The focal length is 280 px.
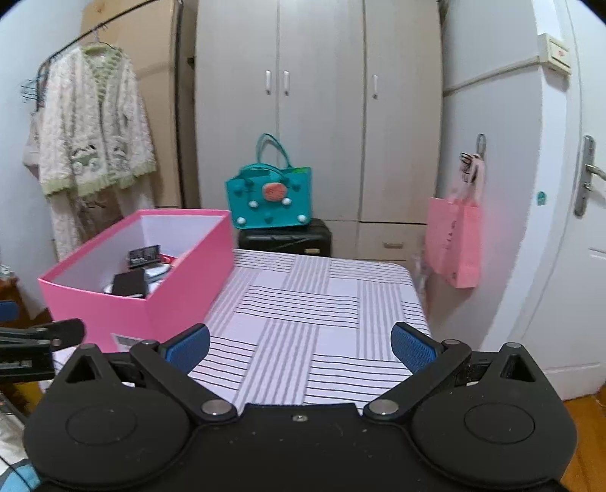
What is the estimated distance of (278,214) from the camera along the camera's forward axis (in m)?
1.01

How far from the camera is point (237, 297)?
431mm

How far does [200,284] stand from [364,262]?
32.2 cm

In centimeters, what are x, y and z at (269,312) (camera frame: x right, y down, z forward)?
(-4.3, 7.1, 40.2)

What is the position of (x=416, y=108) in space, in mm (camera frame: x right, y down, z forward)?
(479, -630, 956)

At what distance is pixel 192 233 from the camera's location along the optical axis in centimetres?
49.8

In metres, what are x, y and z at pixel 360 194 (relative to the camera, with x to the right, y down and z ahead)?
(0.254, -0.286, 1.139)

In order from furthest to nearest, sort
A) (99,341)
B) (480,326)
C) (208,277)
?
(480,326) → (208,277) → (99,341)

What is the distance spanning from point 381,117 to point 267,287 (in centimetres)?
89.8

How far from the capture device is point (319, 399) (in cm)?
26.8

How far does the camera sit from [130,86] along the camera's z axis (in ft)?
2.89

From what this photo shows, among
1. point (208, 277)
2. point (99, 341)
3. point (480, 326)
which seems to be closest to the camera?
point (99, 341)

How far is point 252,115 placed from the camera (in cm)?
99.8

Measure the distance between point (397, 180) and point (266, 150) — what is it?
55.3cm

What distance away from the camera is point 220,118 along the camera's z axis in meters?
1.00

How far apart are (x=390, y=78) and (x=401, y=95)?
0.08 metres

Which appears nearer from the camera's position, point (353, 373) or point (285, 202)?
point (353, 373)

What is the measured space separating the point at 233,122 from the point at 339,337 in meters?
0.98

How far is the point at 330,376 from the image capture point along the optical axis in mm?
296

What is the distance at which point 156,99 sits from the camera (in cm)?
99.3

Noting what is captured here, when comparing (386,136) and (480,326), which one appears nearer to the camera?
(480,326)

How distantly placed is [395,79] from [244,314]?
105.9cm
